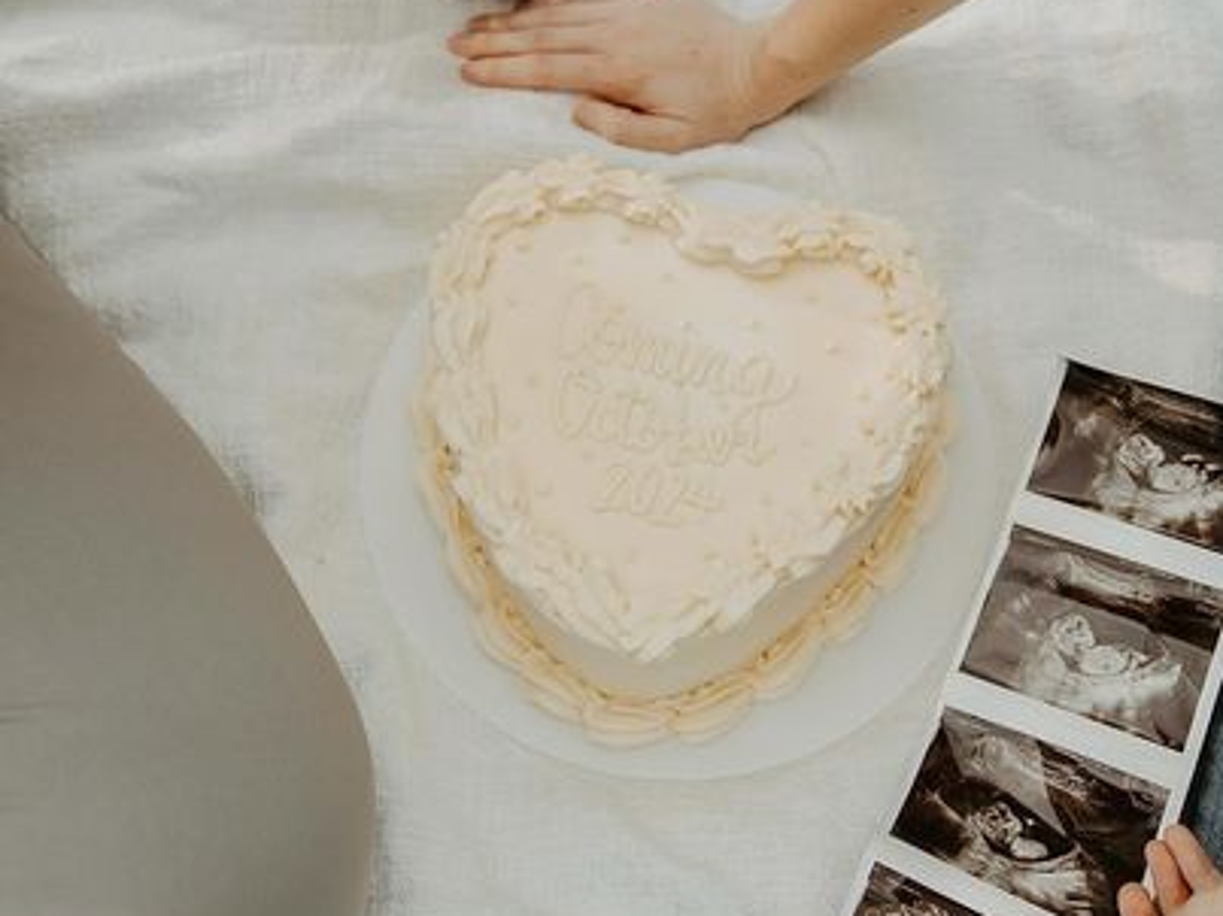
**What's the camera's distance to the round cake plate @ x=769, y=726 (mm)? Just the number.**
1107

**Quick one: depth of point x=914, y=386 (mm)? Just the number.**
1080

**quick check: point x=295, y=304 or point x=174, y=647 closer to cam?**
point x=174, y=647

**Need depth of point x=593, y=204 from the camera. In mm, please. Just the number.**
1121

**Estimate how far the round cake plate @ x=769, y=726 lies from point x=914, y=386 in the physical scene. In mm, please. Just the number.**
157

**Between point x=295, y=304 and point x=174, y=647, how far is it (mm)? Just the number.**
213

